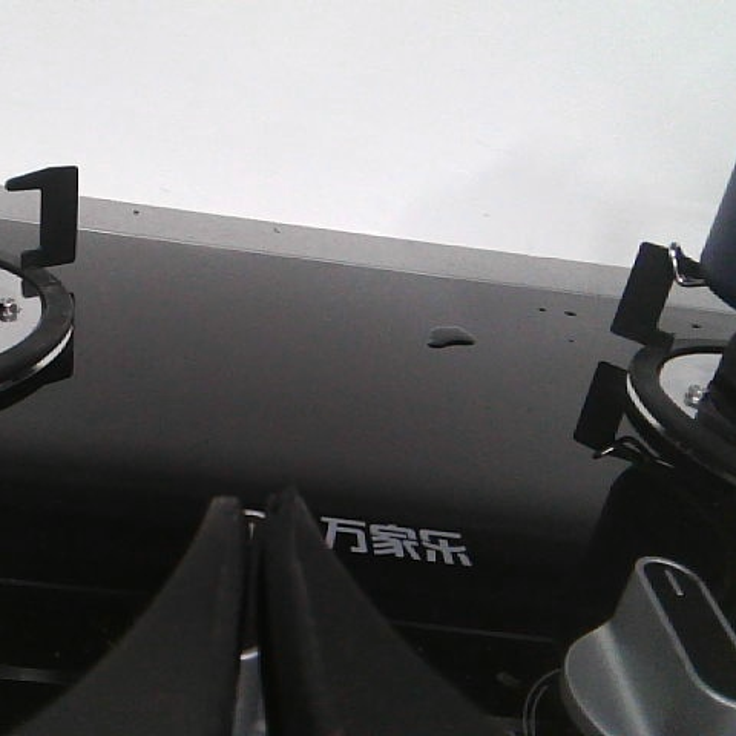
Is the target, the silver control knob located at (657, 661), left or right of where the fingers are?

right

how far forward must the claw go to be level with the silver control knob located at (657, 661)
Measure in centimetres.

3.0

